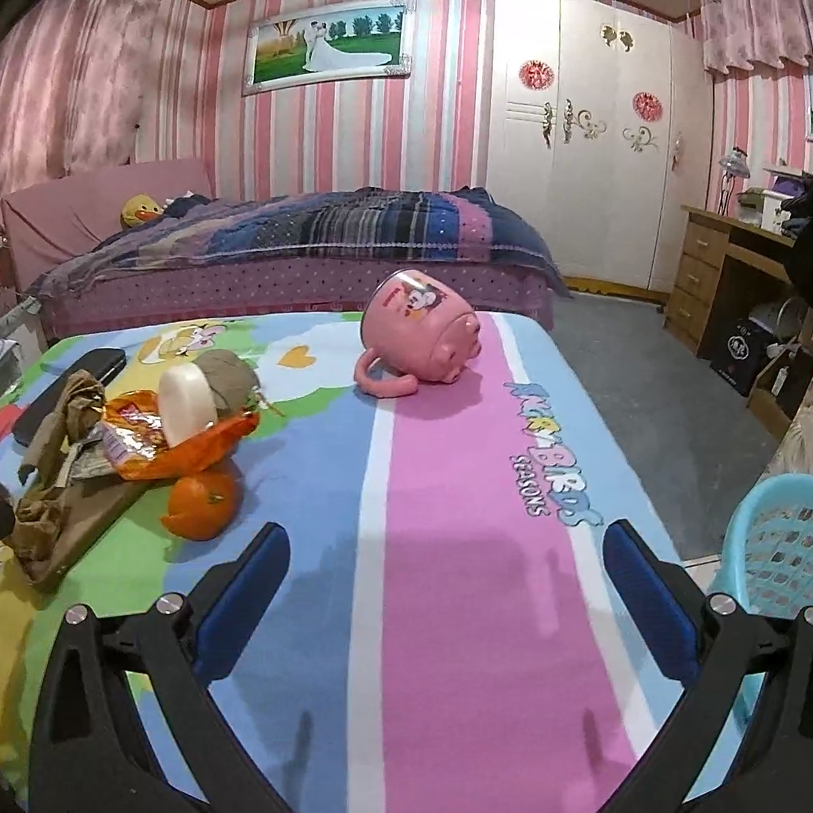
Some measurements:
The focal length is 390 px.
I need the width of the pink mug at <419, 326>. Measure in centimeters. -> 9.1
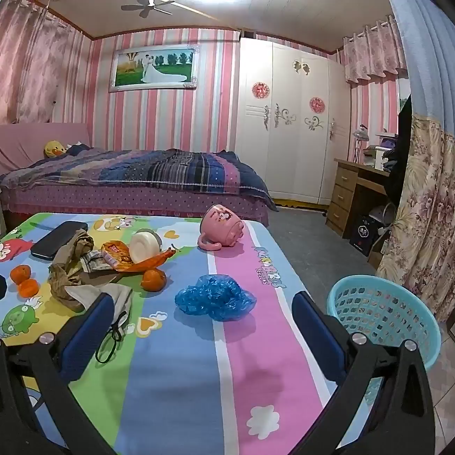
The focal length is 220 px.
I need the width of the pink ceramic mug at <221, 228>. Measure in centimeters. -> 8.3
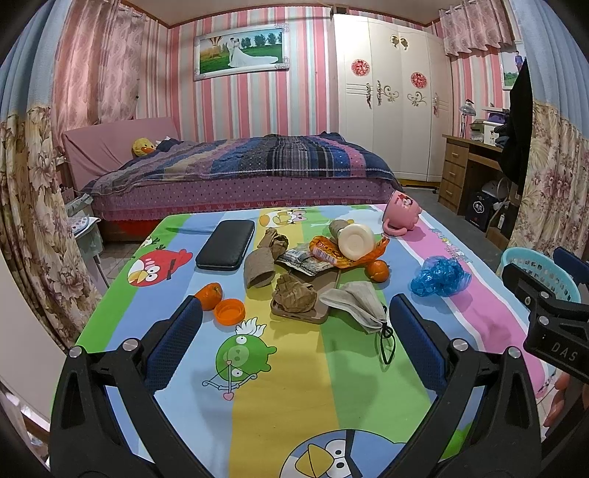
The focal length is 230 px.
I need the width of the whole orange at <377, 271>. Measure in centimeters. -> 3.5
